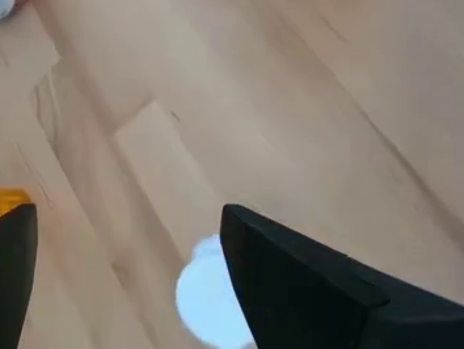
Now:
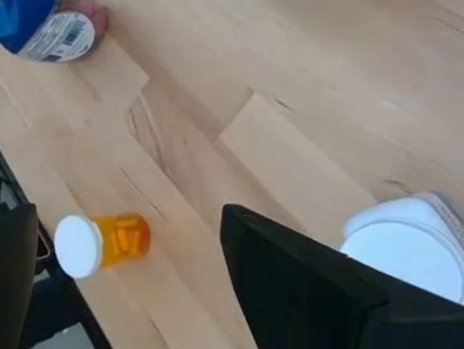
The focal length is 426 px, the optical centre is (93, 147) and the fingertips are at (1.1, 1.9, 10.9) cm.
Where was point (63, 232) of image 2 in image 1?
out of view
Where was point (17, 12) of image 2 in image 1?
out of view
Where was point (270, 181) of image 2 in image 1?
[151, 187]
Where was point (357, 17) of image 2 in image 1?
[257, 51]
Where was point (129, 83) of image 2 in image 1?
[40, 59]
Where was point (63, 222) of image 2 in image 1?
out of view
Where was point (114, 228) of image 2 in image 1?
out of view
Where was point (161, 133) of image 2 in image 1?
[62, 116]
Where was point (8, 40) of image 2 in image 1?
out of view
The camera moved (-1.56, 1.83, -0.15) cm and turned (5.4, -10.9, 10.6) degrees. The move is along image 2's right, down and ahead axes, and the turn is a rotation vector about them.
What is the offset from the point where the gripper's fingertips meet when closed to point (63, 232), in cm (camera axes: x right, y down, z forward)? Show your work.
Match in image 1: out of view, so can't triangulate
Estimated depth ≈ 31.8 cm
Right of the camera = (x − centre x) × depth / focal length = (63 − 93) × 31.8 / 426 = -2.2 cm
Down from the camera = (y − centre y) × depth / focal length = (232 − 147) × 31.8 / 426 = 6.3 cm
Offset = (right, down, depth) − fingertips = (-2.2, 6.3, 31.8) − (1.1, 1.9, 10.9) = (-3.3, 4.4, 20.9) cm
If I closed now, would that point be between the fingertips? no
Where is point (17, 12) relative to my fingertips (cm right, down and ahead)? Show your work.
Match in image 1: out of view, so can't triangulate
Estimated depth ≈ 32.9 cm
Right of the camera = (x − centre x) × depth / focal length = (17 − 93) × 32.9 / 426 = -5.9 cm
Down from the camera = (y − centre y) × depth / focal length = (12 − 147) × 32.9 / 426 = -10.4 cm
Offset = (right, down, depth) − fingertips = (-5.9, -10.4, 32.9) − (1.1, 1.9, 10.9) = (-7.0, -12.3, 22.0) cm
If I closed now, would that point be between the fingertips? no
